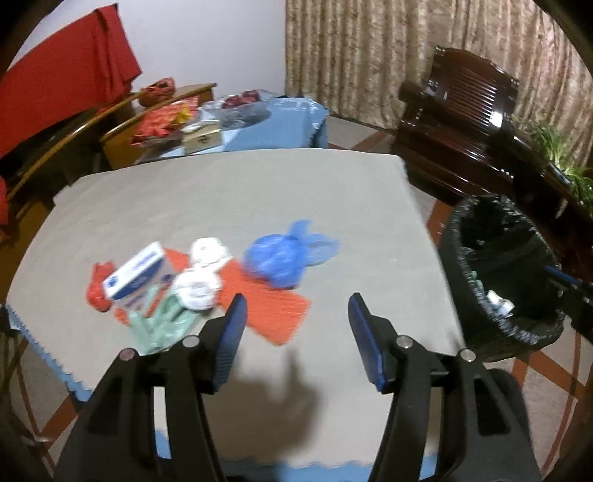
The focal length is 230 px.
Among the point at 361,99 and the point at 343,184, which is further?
the point at 361,99

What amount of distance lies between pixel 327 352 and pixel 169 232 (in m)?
0.339

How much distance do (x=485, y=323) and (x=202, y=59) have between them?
2.218 meters

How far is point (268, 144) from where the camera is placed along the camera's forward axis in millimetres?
582

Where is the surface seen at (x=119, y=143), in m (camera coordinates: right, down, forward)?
(-0.981, -0.550, 0.870)

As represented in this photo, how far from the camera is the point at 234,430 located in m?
0.180

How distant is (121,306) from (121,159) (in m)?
1.158

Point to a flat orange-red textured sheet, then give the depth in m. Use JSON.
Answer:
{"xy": [270, 307], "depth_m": 0.270}

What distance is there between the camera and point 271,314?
0.868 feet

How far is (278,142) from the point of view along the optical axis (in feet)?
1.931

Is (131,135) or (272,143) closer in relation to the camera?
(272,143)

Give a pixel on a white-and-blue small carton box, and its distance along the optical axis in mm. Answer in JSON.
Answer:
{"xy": [138, 276], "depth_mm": 239}

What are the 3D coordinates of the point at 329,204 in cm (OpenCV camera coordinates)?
(5.5, -7.0, 40.6)

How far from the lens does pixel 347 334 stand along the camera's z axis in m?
0.255

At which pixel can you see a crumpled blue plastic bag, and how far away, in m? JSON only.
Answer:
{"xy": [281, 257], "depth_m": 0.283}

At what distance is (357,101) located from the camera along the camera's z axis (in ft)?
6.166

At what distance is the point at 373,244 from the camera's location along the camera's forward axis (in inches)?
13.55

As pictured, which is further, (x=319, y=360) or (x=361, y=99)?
(x=361, y=99)

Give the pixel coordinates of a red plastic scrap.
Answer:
[96,289]

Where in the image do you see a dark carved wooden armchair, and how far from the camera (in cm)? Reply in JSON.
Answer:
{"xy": [463, 125], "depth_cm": 117.8}

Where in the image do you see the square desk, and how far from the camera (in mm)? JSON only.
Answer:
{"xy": [230, 200], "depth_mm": 425}

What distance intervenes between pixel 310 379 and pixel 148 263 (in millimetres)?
243

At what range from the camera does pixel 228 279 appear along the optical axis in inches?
11.71
